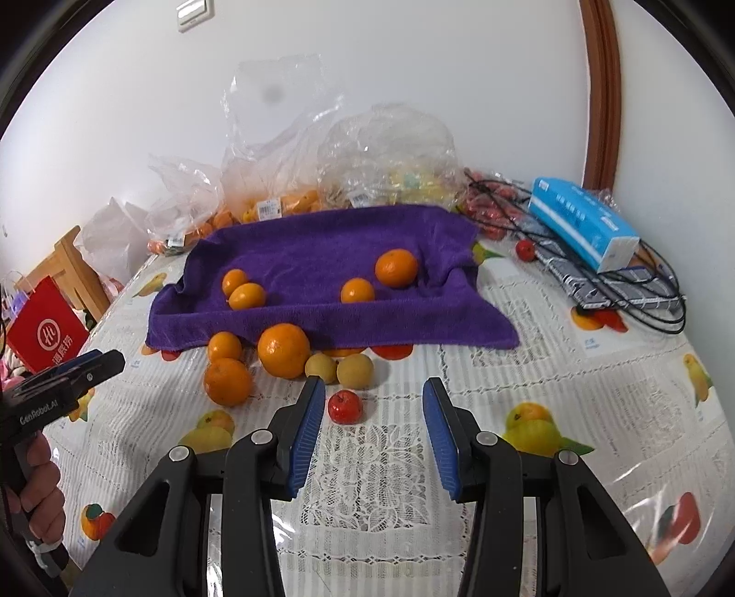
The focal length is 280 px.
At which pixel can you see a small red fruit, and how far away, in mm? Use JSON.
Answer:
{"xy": [344, 406], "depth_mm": 182}

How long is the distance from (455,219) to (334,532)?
0.36m

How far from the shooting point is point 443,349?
0.755 ft

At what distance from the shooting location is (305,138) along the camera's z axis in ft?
1.08

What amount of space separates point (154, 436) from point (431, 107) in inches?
24.35

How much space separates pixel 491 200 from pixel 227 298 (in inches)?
14.73

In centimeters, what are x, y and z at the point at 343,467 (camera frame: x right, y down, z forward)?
(-1.9, 10.2, 16.5)

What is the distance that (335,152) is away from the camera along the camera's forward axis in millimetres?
344

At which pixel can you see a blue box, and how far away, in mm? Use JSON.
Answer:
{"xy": [584, 224], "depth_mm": 261}

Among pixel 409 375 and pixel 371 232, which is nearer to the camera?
pixel 409 375

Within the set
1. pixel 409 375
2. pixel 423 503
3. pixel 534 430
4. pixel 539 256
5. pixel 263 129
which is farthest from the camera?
pixel 263 129

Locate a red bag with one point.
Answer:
[43, 330]

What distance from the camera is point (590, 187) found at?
434 millimetres

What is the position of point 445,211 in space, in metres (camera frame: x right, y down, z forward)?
(0.095, -0.133, 0.346)

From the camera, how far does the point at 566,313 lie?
23.5 centimetres

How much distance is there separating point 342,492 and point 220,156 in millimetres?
633

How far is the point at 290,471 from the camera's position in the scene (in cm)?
6.8

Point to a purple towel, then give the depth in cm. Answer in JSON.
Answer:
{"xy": [330, 257], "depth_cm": 34.6}

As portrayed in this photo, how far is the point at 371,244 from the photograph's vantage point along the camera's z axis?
360mm

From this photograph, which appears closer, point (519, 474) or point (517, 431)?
point (519, 474)

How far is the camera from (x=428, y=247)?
327 millimetres
